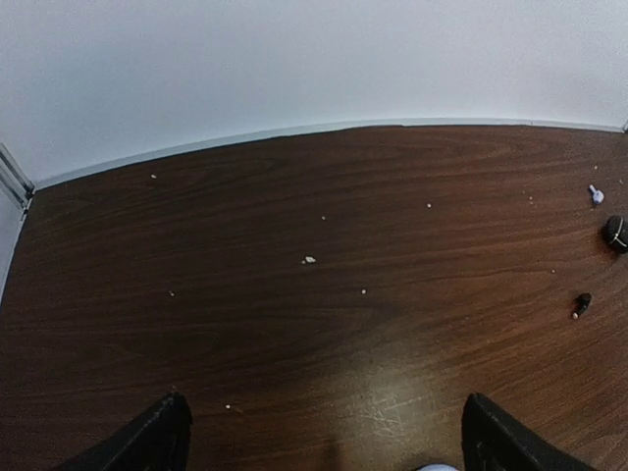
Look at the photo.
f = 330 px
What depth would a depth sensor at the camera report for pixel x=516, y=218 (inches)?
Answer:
Around 12.8 inches.
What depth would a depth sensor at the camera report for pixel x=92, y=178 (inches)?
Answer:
Around 13.8 inches.
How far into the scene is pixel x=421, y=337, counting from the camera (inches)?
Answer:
Around 10.0 inches.
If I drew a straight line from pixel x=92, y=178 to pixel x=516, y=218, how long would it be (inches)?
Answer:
Around 20.3 inches.
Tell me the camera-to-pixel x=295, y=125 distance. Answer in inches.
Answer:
Around 15.9 inches.
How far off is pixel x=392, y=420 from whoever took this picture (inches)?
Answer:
Around 8.6 inches.
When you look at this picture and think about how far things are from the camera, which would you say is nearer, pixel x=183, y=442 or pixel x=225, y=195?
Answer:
Pixel x=183, y=442.
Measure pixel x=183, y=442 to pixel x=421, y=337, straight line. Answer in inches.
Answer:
Around 8.3 inches.
